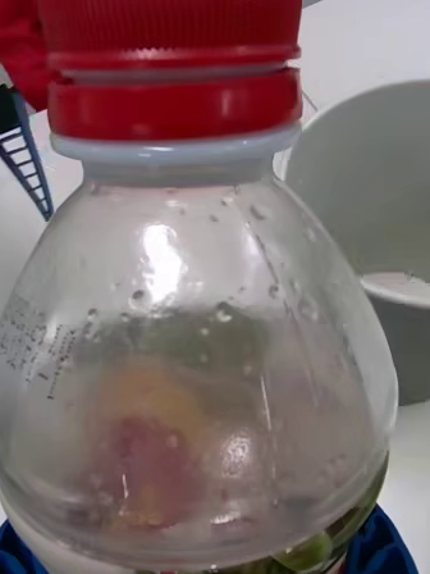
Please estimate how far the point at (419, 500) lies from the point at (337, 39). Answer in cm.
68.1
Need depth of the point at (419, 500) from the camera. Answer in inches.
17.4
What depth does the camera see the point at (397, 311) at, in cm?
31.5
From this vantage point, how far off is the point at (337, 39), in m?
0.812
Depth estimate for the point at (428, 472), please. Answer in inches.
17.9
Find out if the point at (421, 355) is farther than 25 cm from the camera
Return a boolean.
true
